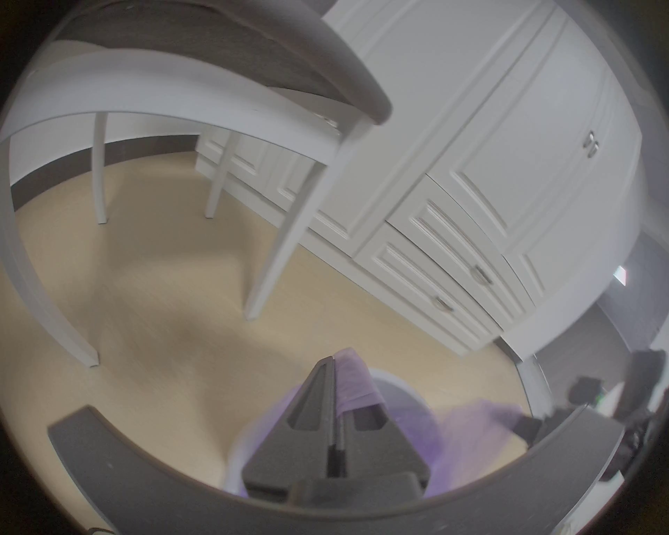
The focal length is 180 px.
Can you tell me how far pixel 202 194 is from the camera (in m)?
0.552

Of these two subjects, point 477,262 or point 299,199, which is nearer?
point 299,199

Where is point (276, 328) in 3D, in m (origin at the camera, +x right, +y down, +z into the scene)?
(-0.133, 0.139, 0.397)

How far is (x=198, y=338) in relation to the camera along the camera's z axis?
28.0cm

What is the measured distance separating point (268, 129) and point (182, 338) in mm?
362

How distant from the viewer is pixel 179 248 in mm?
371

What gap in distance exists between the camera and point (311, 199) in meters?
0.210

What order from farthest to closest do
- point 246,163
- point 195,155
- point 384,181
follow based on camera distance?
point 195,155
point 246,163
point 384,181

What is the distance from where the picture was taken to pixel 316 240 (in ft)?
2.128

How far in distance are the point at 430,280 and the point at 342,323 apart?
354mm

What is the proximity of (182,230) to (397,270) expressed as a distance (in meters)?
0.694

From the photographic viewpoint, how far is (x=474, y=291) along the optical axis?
0.565 metres

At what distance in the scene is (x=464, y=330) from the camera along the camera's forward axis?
0.670 m

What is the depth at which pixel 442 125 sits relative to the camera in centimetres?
36.0

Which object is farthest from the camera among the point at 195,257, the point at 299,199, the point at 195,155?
the point at 195,155

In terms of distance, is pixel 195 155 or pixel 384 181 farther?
pixel 195 155

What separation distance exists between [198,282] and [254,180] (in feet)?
1.365

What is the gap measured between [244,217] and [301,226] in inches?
18.60

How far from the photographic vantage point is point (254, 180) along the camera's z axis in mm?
576

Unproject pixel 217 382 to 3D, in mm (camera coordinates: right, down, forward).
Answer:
(-205, 202, 250)

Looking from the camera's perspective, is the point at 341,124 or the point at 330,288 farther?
the point at 330,288

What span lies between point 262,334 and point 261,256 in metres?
0.249

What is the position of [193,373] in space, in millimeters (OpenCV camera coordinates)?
(-243, 182, 235)
